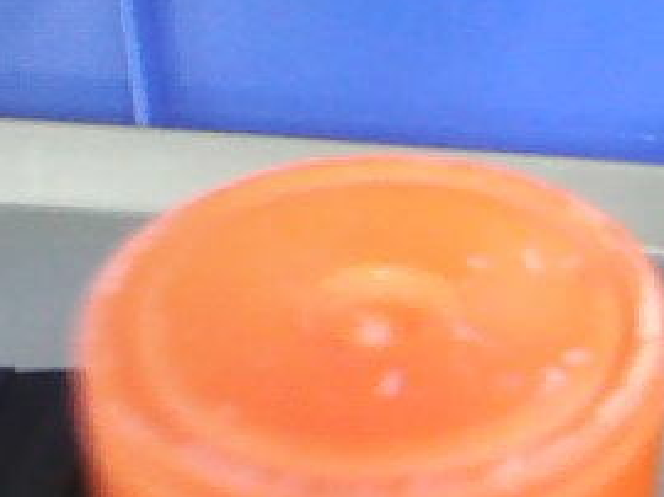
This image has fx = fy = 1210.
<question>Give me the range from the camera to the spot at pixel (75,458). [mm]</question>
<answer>96 mm</answer>
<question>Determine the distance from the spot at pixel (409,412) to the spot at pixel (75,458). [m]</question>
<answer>0.027 m</answer>
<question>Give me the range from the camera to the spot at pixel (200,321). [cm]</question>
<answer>9.4 cm</answer>
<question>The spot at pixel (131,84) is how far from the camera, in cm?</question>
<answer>26.1 cm</answer>
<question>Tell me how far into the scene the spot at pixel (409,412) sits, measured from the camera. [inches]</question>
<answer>3.4 in</answer>
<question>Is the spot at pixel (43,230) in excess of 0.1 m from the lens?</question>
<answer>yes</answer>
